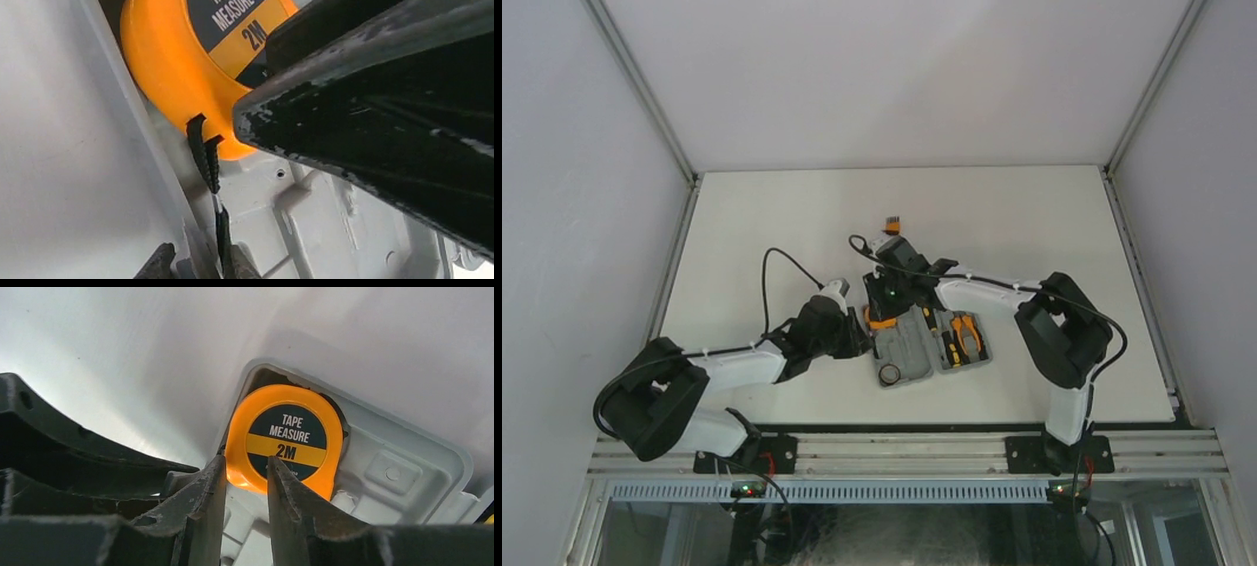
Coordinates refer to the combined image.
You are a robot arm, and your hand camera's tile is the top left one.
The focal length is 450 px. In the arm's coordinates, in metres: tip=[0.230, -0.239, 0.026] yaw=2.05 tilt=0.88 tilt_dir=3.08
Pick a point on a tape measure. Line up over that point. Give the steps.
Tape measure: at (179, 40)
Spot straight below the gripper: (199, 256)
Offset right in the picture ≈ -0.016 m
Offset up in the picture ≈ 0.065 m
Picture right, in the arm's axes = (cos(yaw), sin(yaw)) = (cos(2.05), sin(2.05)) = (-0.461, 0.887)
Picture up, in the arm's axes = (-sin(yaw), cos(yaw)) = (-0.887, -0.461)
Move = offset right × picture right + offset up × picture up = -0.016 × (-0.461, 0.887) + 0.065 × (-0.887, -0.461) = (-0.050, -0.044) m
New position = tip + move = (0.230, -0.239) + (-0.050, -0.044) = (0.180, -0.283) m
Distance to move = √((-0.050)² + (-0.044)²) = 0.067 m
Lined up already (within 0.02 m)? 0.067 ≥ 0.02, so no
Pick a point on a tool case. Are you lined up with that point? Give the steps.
Tool case: at (339, 235)
Spot straight below the gripper: (199, 256)
Offset right in the picture ≈ 0.069 m
Offset up in the picture ≈ -0.002 m
Picture right, in the arm's axes = (cos(yaw), sin(yaw)) = (cos(2.05), sin(2.05)) = (-0.461, 0.887)
Picture up, in the arm's axes = (-sin(yaw), cos(yaw)) = (-0.887, -0.461)
Move = offset right × picture right + offset up × picture up = 0.069 × (-0.461, 0.887) + (-0.002) × (-0.887, -0.461) = (-0.030, 0.062) m
New position = tip + move = (0.230, -0.239) + (-0.030, 0.062) = (0.200, -0.177) m
Distance to move = √((-0.030)² + 0.062²) = 0.069 m
Lined up (within 0.02 m)? 0.069 ≥ 0.02, so no
